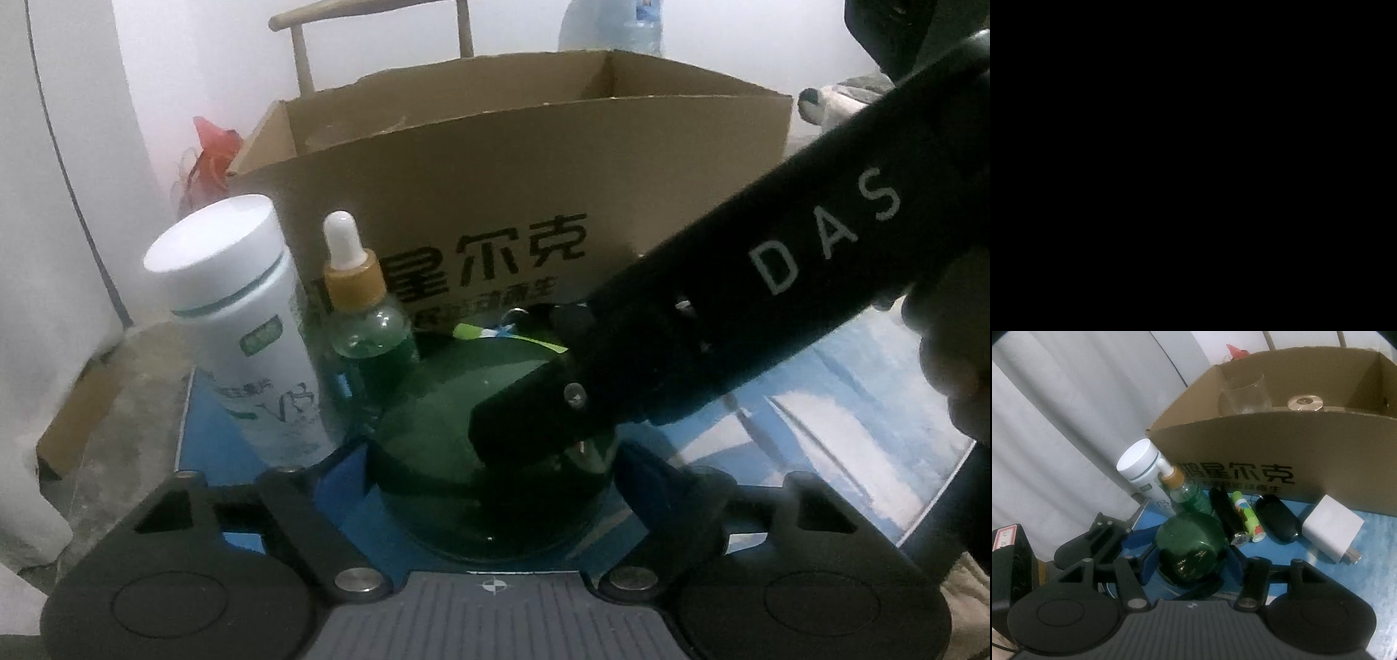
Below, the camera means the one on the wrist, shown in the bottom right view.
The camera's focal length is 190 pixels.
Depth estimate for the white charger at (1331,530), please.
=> Somewhere near 122 millimetres.
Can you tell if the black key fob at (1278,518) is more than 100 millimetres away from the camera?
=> Yes
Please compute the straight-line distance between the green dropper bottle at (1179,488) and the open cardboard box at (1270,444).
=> I get 89 millimetres.
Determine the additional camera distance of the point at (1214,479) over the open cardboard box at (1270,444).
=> Around 82 millimetres, I think.
